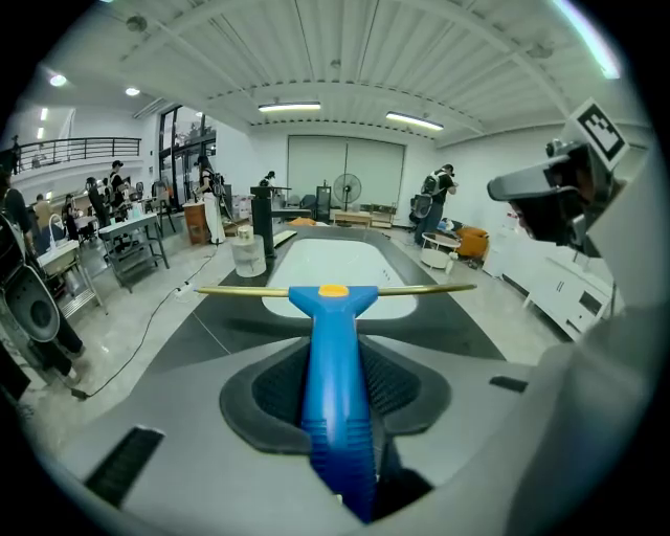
Relative to the camera, is the point at (459, 243) nearer than the point at (266, 153)? Reply YES or NO.
=> YES
What is the distance between the camera and the point at (416, 252)? (in m) Number only.
=> 2.85
Say the depth of the point at (458, 182). (in m) Number only.
=> 3.32
What's the range from the camera to the point at (311, 117)? (in m) Number only.
=> 3.29
What depth does the camera see the point at (259, 143) at? (in m) Number only.
=> 3.75
Checking: how far is the point at (332, 214) from my camera right now? (in m) Number only.
=> 4.33
Report the point-to-point distance between the point at (311, 117) and the point at (332, 214). (in m) Number only.
=> 2.75
